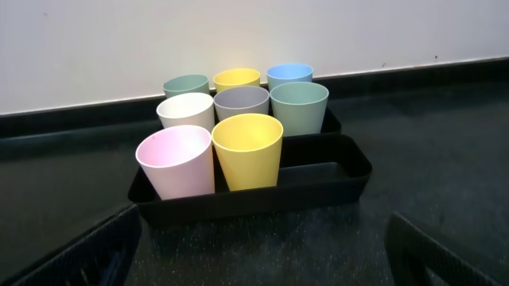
Determine the physical width of the pink cup at (173, 152).
Answer:
About 6.4 cm
how wide would u say the yellow cup at (248, 133) is
Answer:
About 6.2 cm
